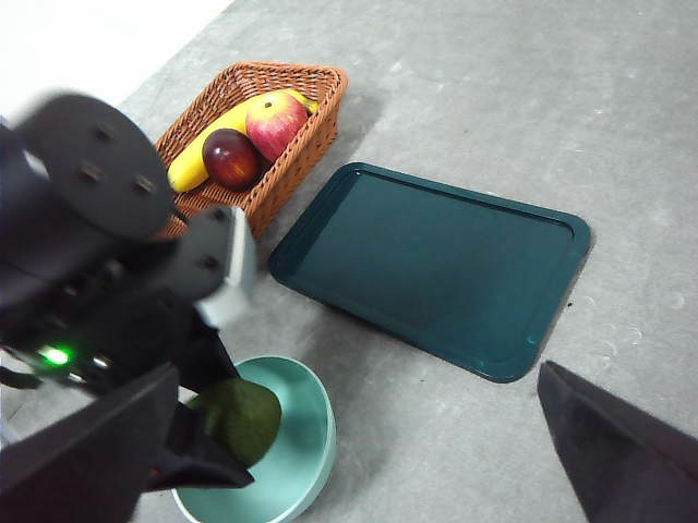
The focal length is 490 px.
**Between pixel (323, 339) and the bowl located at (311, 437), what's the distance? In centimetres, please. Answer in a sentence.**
The Euclidean distance from pixel (323, 339) to the bowl located at (311, 437) measures 9.1 cm.

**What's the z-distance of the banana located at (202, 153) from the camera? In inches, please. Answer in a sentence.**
Along the camera's viewing axis, the banana located at (202, 153) is 21.0 in out.

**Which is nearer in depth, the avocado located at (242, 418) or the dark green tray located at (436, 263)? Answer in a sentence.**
Out of the avocado located at (242, 418) and the dark green tray located at (436, 263), closest to the camera is the avocado.

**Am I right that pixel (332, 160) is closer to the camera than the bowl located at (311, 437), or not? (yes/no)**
No.

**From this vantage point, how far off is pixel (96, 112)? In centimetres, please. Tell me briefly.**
Pixel (96, 112) is at a depth of 18.3 cm.

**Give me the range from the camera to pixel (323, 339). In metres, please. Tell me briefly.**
Pixel (323, 339) is at a depth of 0.430 m.

